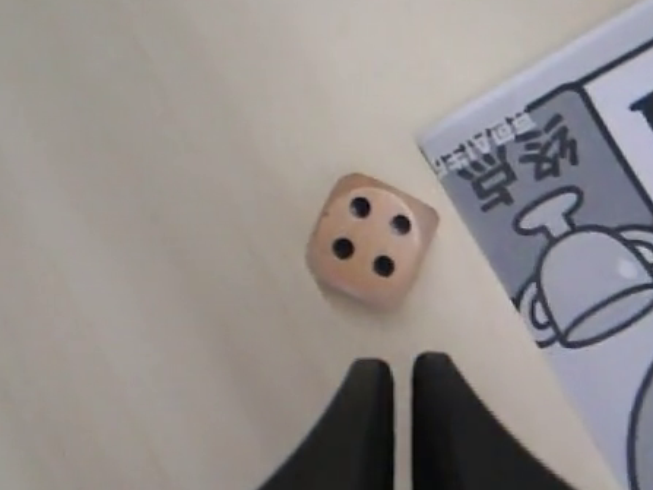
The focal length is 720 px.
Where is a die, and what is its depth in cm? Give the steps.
Pixel: (371, 234)
Opposite edges: (346, 293), (394, 187)
Size in the image = sqrt((394 - 346)**2 + (293 - 187)**2) = 116 px
Physical size ~ 3.0 cm
Depth = focal length * physical size / size in the image = 720 * 3.0 / 116 = 18.6 cm
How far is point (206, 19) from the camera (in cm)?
22.0
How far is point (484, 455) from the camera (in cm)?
8.3
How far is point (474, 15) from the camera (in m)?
0.215
